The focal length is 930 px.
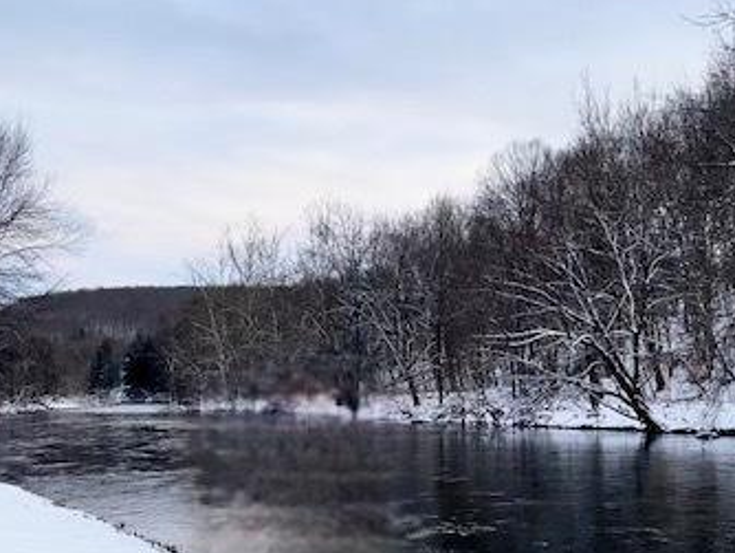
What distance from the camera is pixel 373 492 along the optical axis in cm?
335

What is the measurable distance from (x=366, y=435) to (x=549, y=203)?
159ft

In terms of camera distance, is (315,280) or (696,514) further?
(696,514)

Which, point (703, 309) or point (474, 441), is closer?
point (474, 441)

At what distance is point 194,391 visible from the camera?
3.94m

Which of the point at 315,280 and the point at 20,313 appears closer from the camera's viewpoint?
the point at 315,280

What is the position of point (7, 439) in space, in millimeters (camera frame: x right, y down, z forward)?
(-17369, 7851, 43829)

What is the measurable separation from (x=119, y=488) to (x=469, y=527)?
1034 centimetres

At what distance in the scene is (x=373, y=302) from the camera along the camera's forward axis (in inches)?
394

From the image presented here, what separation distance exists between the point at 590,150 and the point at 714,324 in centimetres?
1085

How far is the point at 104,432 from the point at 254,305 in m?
43.7

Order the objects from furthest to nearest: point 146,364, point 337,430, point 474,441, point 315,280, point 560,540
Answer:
1. point 474,441
2. point 560,540
3. point 146,364
4. point 315,280
5. point 337,430

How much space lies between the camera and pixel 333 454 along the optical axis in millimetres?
3334

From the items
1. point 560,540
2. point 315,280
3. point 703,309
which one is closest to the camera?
point 315,280

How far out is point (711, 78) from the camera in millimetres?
45719

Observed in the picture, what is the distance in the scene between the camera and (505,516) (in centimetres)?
1773

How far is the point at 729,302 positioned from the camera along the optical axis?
4514 cm

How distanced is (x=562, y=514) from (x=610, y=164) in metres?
32.5

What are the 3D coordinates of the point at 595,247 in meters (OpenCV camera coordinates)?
(10.79, -1.28, 45.01)

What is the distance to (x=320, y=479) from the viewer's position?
10.9 feet

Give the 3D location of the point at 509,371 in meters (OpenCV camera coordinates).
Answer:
(7.51, 5.07, 49.47)

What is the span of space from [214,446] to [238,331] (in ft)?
2.12
